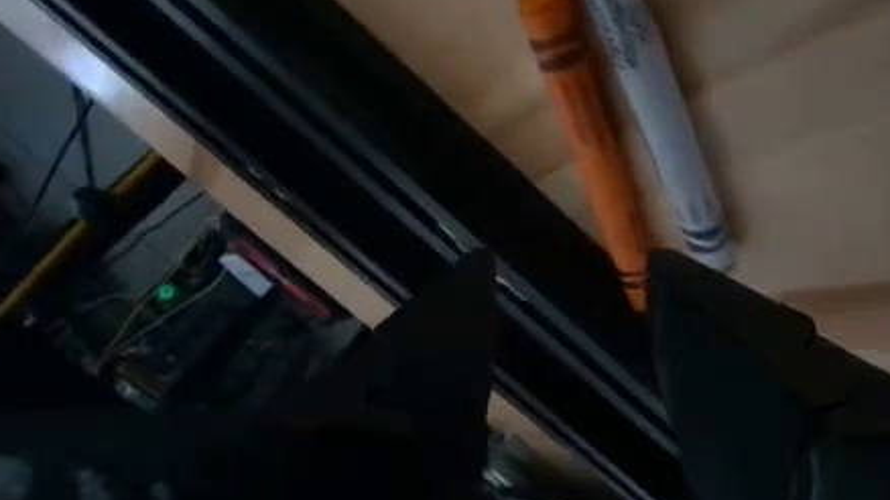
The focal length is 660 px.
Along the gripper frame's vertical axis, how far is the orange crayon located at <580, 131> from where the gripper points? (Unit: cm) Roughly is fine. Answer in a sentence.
The TCP, moving up or down in the gripper's own frame to center on the orange crayon located at <580, 131>, needs to go 2cm up.

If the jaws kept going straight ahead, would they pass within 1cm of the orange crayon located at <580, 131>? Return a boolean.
false

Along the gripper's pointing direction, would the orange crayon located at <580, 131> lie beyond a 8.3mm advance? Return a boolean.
true

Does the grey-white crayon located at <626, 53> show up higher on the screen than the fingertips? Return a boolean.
True.

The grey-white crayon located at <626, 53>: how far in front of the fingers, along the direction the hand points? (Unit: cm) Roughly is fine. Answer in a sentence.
The grey-white crayon located at <626, 53> lies ahead of the gripper tips, along the gripper axis, by 1cm.

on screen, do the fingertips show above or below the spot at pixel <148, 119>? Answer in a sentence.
The fingertips appear below the spot at pixel <148, 119> in the photo.

